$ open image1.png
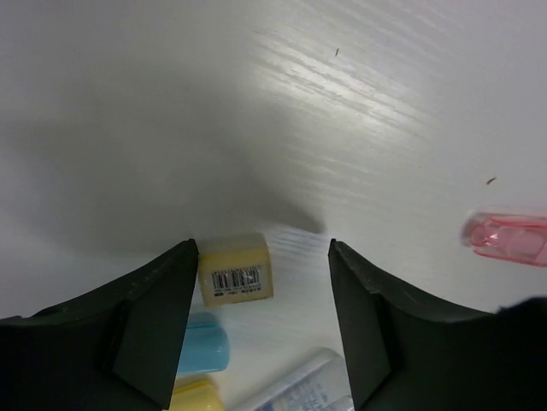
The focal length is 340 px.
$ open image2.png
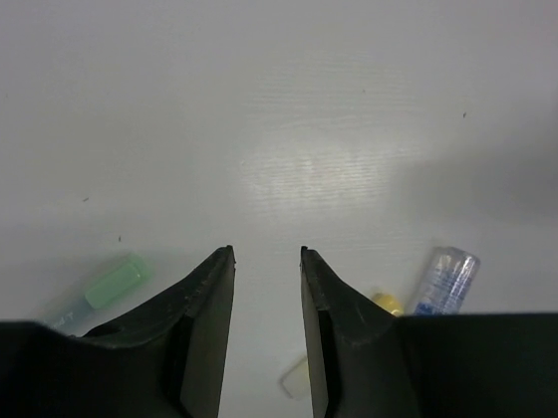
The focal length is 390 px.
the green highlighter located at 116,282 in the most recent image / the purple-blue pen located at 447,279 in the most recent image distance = 28.2 centimetres
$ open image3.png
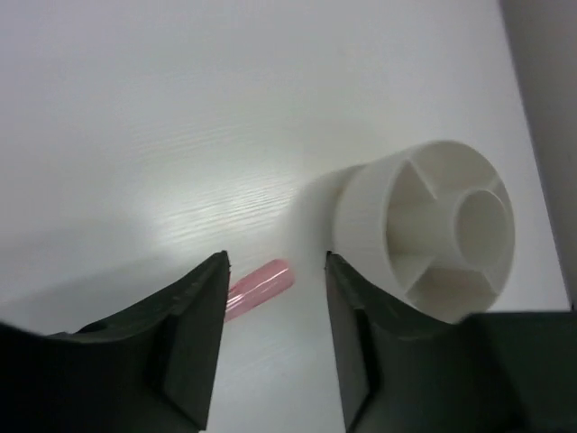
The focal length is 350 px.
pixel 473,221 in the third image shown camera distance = 29.9 centimetres
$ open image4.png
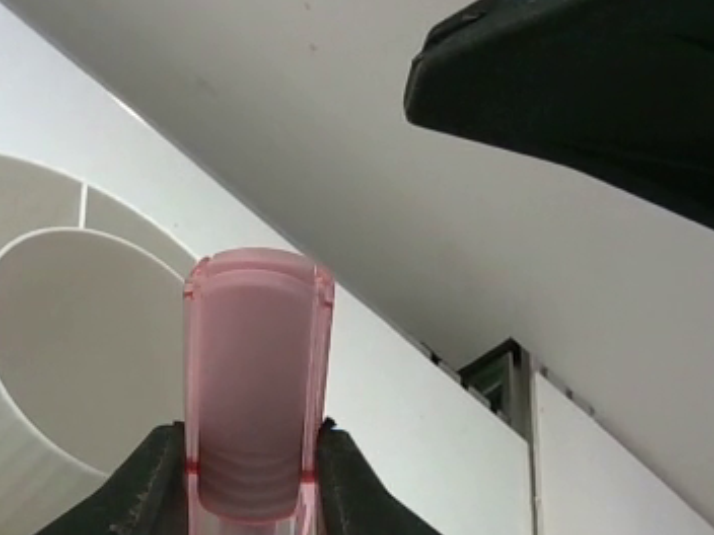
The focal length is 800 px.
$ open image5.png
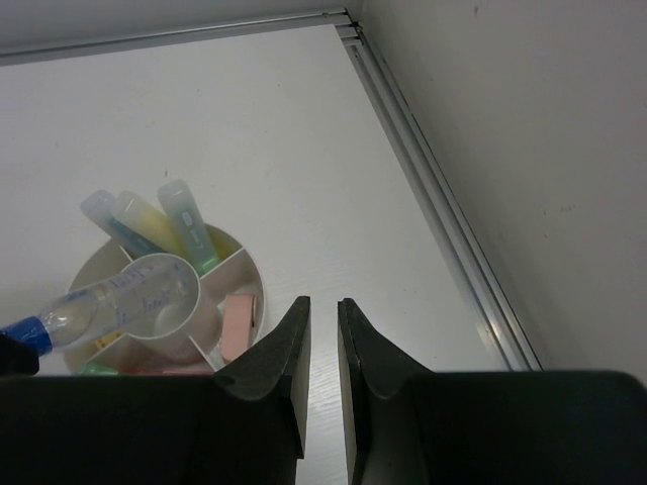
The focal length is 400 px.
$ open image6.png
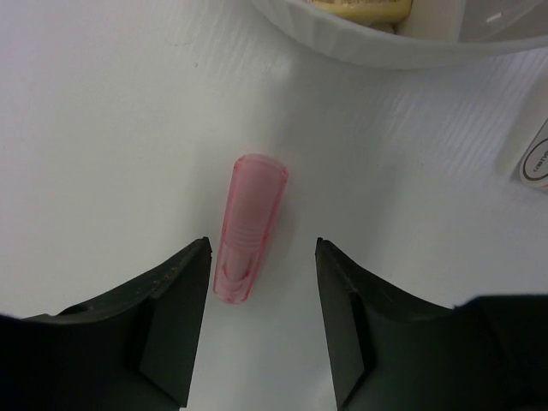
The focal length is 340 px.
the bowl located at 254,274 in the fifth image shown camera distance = 33.4 centimetres
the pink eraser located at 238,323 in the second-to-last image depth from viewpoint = 32.1 centimetres
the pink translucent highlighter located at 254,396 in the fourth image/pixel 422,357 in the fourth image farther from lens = Pixel 422,357 in the fourth image
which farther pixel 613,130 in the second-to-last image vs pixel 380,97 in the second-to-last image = Pixel 380,97 in the second-to-last image
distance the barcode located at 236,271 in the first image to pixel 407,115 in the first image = 10.0 centimetres
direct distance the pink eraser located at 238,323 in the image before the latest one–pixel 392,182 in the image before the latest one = 25.3 centimetres
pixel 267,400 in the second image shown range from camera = 32.3 centimetres
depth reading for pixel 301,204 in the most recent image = 17.5 centimetres
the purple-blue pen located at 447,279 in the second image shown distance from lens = 35.1 centimetres
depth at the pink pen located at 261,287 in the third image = 30.5 centimetres
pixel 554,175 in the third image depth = 52.7 centimetres
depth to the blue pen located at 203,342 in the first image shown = 16.3 centimetres
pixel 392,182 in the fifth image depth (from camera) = 47.1 centimetres
